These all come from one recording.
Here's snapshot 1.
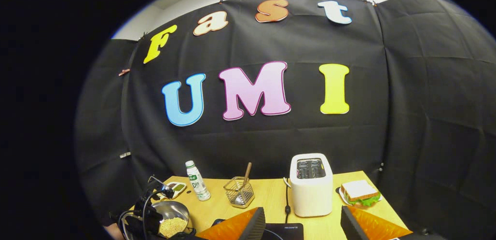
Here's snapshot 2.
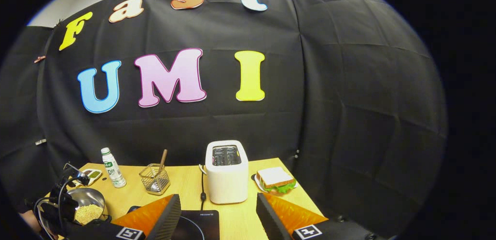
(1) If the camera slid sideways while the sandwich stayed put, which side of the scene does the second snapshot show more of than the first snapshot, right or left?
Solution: right
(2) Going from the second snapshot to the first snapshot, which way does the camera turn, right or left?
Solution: left
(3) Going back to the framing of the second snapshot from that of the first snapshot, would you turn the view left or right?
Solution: right
